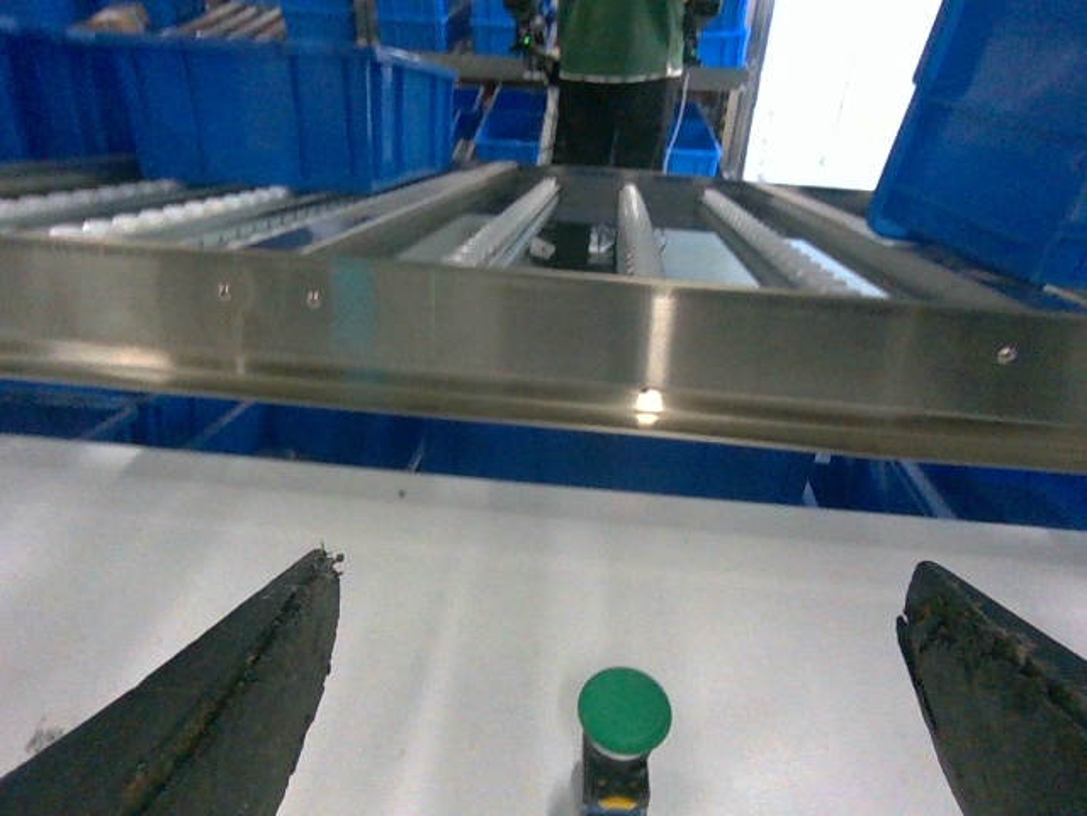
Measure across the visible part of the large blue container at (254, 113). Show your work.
Physical size: about 48.0 cm
Endpoints: (132, 108), (449, 122)
Size in pixels = sqrt((449 - 132)^2 + (122 - 108)^2) = 317 px
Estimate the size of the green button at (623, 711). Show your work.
Physical size: about 3.5 cm
Endpoints: (584, 685), (662, 737)
Size in pixels = sqrt((662 - 584)^2 + (737 - 685)^2) = 94 px
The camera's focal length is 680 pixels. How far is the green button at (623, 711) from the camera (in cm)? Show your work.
Distance = focal length * physical size / size in pixels = 680 * 3.5 / 94 = 25.3 cm
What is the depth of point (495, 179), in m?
1.133
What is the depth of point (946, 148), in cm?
50.8
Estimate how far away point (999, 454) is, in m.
0.420
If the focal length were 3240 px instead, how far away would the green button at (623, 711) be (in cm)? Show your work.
Distance = focal length * physical size / size in pixels = 3240 * 3.5 / 94 = 120.6 cm
